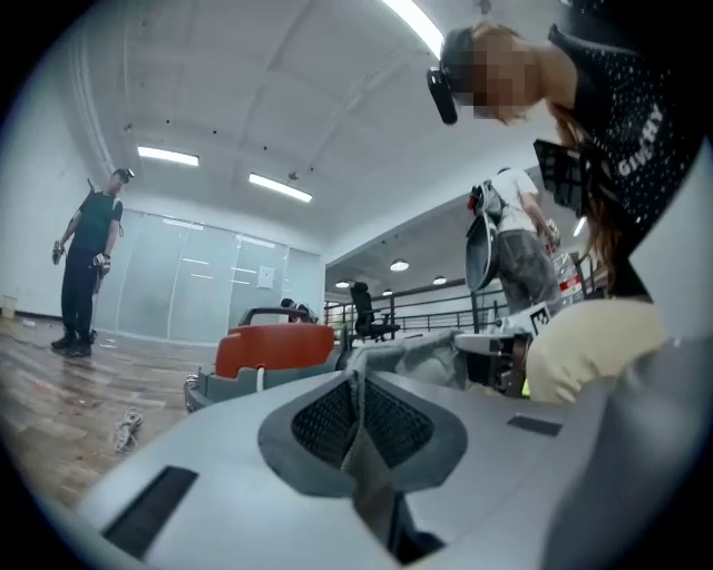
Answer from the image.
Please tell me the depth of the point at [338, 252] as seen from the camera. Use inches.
about 171.3 inches
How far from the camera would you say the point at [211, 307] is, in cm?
about 270.7 centimetres
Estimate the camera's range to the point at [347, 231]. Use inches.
about 164.5 inches
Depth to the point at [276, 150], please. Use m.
about 2.785 metres
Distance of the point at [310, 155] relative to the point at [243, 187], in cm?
about 195.0 centimetres
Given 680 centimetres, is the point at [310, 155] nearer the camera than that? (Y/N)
Y
